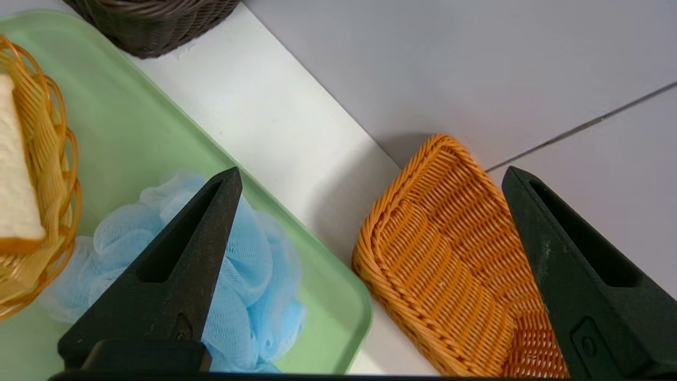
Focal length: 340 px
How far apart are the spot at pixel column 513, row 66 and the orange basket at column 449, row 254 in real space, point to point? About 21.9 cm
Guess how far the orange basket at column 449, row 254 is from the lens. About 41.5 cm
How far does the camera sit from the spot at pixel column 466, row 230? About 40.8 cm
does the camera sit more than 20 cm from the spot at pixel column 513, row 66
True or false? True
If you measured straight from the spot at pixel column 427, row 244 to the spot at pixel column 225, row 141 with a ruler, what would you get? About 24.9 cm
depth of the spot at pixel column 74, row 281 About 17.3 cm
